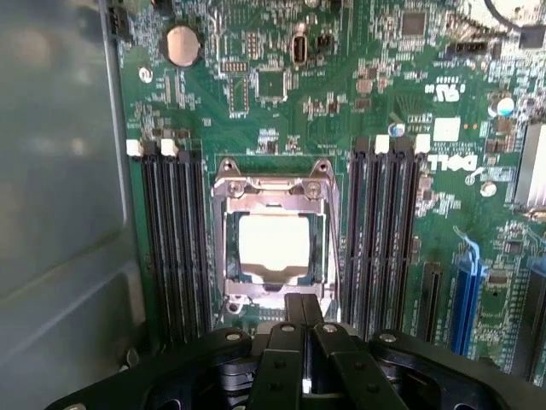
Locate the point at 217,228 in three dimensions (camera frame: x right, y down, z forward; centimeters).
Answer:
(-3.4, 1.2, 20.8)

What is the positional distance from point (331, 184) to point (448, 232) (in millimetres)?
75

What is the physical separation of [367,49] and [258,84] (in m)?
0.060

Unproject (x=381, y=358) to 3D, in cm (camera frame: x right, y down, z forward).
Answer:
(3.2, 4.4, 9.9)

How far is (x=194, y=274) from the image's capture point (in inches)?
8.67

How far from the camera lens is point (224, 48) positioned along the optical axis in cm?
18.3

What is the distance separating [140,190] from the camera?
209 mm

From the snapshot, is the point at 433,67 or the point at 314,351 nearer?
the point at 314,351

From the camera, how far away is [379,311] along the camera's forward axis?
209 mm

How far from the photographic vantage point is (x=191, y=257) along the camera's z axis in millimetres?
217

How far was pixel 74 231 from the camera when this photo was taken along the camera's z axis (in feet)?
0.541

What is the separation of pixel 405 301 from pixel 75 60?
0.741 feet

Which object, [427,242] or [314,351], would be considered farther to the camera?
[427,242]

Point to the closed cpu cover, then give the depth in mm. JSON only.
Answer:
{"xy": [272, 196], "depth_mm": 195}

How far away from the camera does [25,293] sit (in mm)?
136

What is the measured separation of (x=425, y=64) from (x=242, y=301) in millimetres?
173

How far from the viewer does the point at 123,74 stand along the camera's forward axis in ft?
0.634

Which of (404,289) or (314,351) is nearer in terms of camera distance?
(314,351)
